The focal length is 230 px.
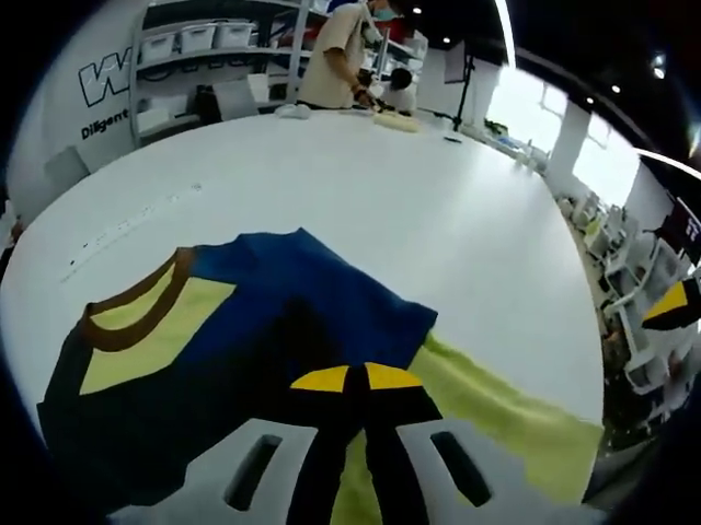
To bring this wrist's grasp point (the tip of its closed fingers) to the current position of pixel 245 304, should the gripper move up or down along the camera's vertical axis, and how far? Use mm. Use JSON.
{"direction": "up", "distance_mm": 22}

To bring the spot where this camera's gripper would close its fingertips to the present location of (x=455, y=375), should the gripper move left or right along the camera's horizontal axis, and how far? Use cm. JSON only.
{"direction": "right", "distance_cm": 6.8}

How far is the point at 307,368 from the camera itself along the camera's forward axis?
12.2 centimetres

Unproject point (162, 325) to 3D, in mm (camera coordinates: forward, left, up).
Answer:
(117, 136, -44)

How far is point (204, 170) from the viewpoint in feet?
1.026

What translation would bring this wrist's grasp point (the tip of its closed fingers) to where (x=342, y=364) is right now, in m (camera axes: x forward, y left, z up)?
(0.003, 0.006, -0.010)

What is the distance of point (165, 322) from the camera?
4.71 inches

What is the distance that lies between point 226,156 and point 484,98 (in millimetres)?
5633

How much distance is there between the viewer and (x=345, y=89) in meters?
0.985

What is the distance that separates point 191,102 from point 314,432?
2440 mm

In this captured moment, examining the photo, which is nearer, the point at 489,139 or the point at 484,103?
the point at 489,139

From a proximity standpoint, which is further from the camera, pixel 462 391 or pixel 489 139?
pixel 489 139

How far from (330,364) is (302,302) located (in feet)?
0.153

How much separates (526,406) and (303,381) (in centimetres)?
16.5

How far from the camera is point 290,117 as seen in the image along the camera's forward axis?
0.733 metres

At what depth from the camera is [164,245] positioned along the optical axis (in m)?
0.176

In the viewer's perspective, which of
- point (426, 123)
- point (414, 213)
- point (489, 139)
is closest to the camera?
point (414, 213)

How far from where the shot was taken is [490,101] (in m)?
3.554

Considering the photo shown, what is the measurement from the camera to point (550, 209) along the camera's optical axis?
0.505 meters

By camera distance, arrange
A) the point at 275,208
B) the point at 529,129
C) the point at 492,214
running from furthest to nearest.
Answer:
the point at 529,129, the point at 492,214, the point at 275,208

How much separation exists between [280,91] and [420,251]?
272.5 centimetres

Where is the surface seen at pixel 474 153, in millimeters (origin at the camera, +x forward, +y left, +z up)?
(795, -490, 451)

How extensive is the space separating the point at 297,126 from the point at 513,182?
709 millimetres

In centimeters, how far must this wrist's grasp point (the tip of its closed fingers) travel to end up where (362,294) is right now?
4.6

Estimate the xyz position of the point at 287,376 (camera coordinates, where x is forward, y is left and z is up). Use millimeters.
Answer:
(116, 39, -64)

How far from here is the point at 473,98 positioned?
146.60 inches

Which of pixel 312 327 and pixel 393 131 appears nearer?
pixel 312 327
